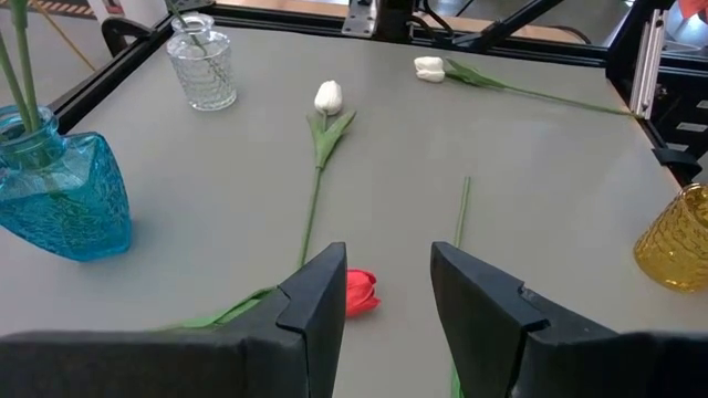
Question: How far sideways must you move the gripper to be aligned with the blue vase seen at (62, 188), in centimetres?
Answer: My estimate is 21.1 centimetres to the left.

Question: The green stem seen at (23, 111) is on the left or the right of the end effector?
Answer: I'm going with left.

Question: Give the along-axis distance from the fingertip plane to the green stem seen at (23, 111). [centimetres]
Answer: Something like 13.6 centimetres.

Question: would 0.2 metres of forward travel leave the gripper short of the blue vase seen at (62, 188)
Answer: No.

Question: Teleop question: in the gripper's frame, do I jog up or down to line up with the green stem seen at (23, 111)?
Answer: Move the gripper up.

